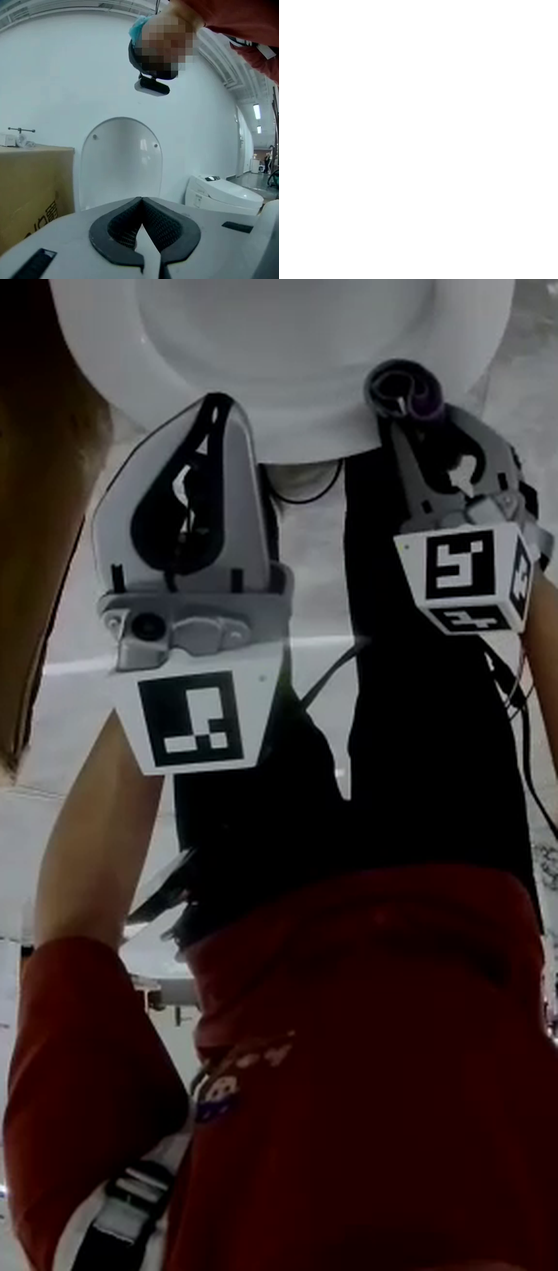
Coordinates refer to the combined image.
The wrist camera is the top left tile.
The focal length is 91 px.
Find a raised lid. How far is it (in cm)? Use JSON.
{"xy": [121, 160], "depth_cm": 36.7}
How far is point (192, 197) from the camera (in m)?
0.67
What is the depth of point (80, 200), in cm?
29.2
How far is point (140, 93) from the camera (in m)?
0.65
